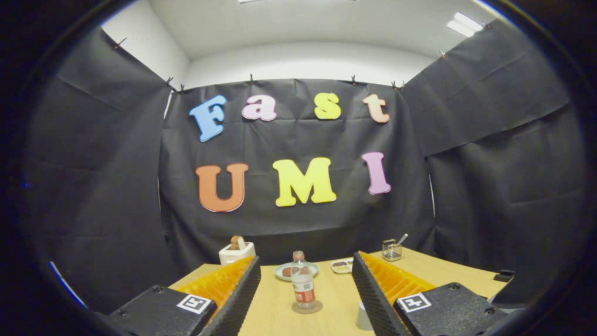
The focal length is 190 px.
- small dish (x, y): 342,265
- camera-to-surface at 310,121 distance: 47.0 in
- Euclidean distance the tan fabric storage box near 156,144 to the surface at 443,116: Not in view
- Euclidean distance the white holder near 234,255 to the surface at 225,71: 77.1 in
